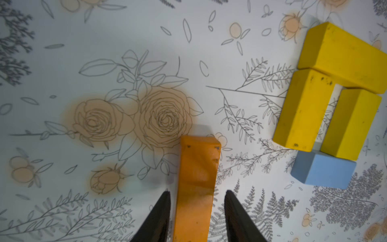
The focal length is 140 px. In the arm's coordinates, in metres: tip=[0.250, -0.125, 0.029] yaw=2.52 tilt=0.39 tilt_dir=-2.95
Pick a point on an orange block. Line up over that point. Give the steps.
Orange block: at (197, 163)
Where the gripper would land: (194, 196)
Error right in the picture ≈ 0.003 m
Error up in the picture ≈ 0.023 m
Picture right, in the arm's axes = (cos(yaw), sin(yaw)) = (cos(2.52), sin(2.52)) = (-0.813, 0.582)
Picture up, in the arm's axes = (-sin(yaw), cos(yaw)) = (-0.582, -0.813)
Move = error right × picture right + error up × picture up = 0.003 × (-0.813, 0.582) + 0.023 × (-0.582, -0.813) = (-0.016, -0.017) m
New position = tip + move = (0.250, -0.125) + (-0.016, -0.017) = (0.234, -0.142) m
Length of the move = √((-0.016)² + (-0.017)²) = 0.023 m
Already lined up (within 0.02 m)? 0.023 ≥ 0.02, so no
